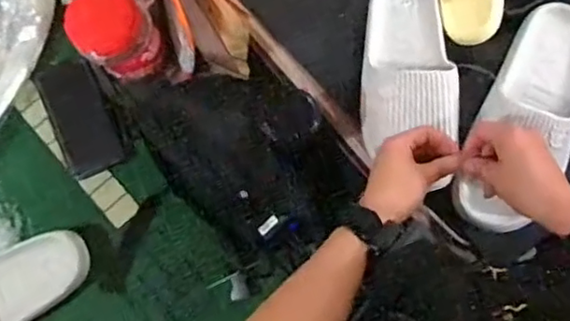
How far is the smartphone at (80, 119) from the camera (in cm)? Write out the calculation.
Edges: (61, 62), (104, 170)
True size across the view ≈ 15.7 cm
Apparent size = √((104 - 61)² + (170 - 62)²) = 116 px
Focal length ≈ 620 px
Depth = focal length · true size / apparent size = 620 · 15.7 / 116 = 83.9 cm
